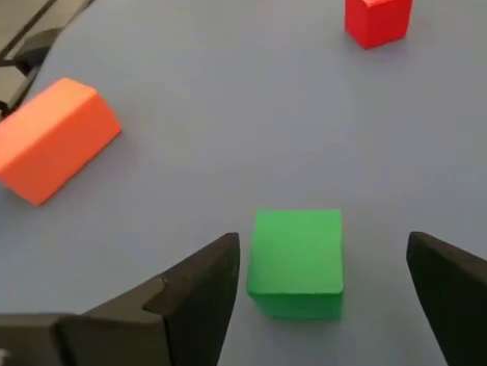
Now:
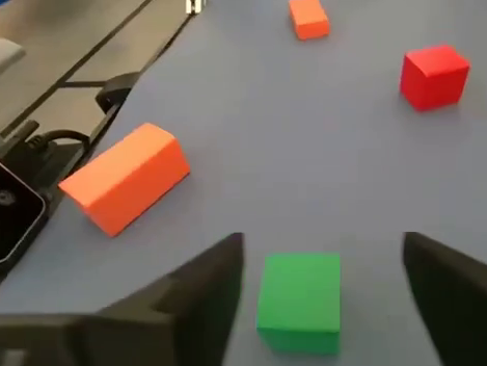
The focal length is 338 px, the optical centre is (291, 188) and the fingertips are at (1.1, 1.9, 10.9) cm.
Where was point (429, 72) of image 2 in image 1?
[371, 2]
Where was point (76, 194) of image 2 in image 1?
out of view
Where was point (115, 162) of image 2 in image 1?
[27, 123]
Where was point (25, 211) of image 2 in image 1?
out of view
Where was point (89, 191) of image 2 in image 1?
out of view
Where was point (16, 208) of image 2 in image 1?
out of view
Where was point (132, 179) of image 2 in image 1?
[49, 140]
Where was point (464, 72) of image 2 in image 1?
[408, 1]
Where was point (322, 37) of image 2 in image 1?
out of view
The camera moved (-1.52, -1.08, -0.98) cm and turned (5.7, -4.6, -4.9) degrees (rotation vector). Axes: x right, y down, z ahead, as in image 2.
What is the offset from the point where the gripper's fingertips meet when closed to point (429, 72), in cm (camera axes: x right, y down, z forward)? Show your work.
In image 1: (371, 2)
Lens distortion: small
Without the rotation = (371, 2) rotated by (-5.7, 4.6, 4.9) degrees = (410, 48)
Disparity in y = 48 - 72 = -24 px
Pixels from centre = 48 - 188 = -140 px
Depth = (focal length * move down - pixels from centre * move ahead) / disparity = (338 * (-1.08) - (-140) * (-0.98)) / (-24) = (-365.04 - 137.2) / (-24) = -502.24 / (-24) = 20.9 cm
Right of the camera = (x - centre x) * depth / focal length = (429 - 291) * 20.9 / 338 = 8.5 cm
Down from the camera = (y - centre y) * depth / focal length = (72 - 188) * 20.9 / 338 = -7.2 cm
From the fingertips = (right, down, depth) - fingertips = (8.5, -7.2, 20.9) - (1.1, 1.9, 10.9) = (7.4, -9.1, 10.0) cm
If I closed now, would that point be between the fingertips? no
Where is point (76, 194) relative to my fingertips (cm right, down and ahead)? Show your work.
In image 1: out of view, so can't triangulate
Estimated depth ≈ 17.1 cm
Right of the camera = (x - centre x) * depth / focal length = (76 - 291) * 17.1 / 338 = -10.9 cm
Down from the camera = (y - centre y) * depth / focal length = (194 - 188) * 17.1 / 338 = 0.3 cm
From the fingertips = (right, down, depth) - fingertips = (-10.9, 0.3, 17.1) - (1.1, 1.9, 10.9) = (-12.0, -1.6, 6.2) cm
If I closed now, would that point be between the fingertips? no
